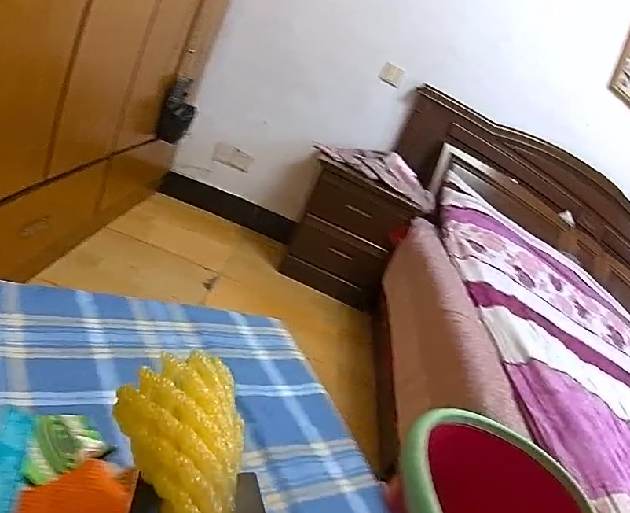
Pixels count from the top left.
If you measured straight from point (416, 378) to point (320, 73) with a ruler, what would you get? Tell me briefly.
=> Estimated: 1.44 m.
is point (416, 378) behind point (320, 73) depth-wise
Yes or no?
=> No
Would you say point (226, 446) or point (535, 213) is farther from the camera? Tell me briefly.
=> Point (535, 213).
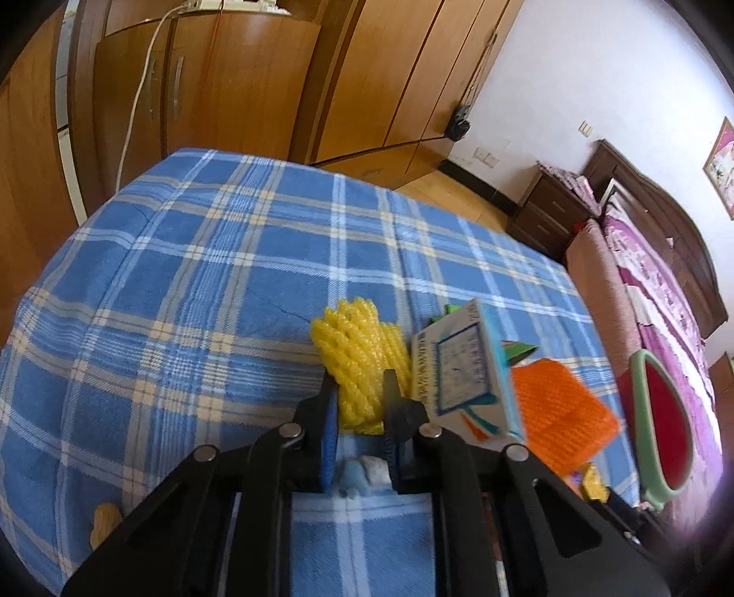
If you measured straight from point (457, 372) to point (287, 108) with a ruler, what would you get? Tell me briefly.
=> Estimated: 0.73 m.
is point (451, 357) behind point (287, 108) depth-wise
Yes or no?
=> No
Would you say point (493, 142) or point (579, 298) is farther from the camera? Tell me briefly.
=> Point (493, 142).
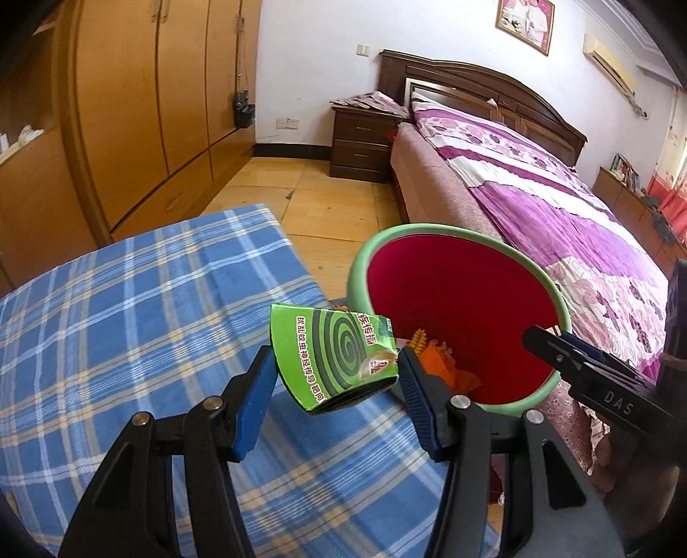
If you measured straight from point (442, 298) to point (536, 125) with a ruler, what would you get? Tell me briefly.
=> Estimated: 2.30 m.
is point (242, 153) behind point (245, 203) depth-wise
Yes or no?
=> Yes
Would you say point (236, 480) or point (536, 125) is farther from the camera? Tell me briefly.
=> Point (536, 125).
